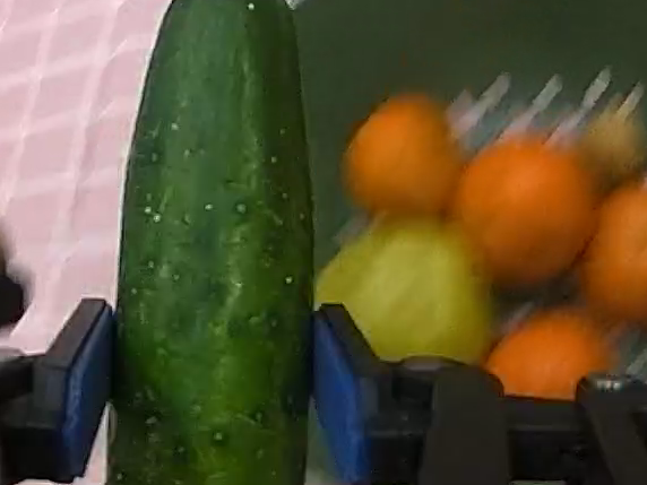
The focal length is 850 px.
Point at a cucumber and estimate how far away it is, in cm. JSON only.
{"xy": [213, 233], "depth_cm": 13.2}
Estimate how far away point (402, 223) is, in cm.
27.3
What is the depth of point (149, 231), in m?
0.136
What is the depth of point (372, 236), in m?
0.271
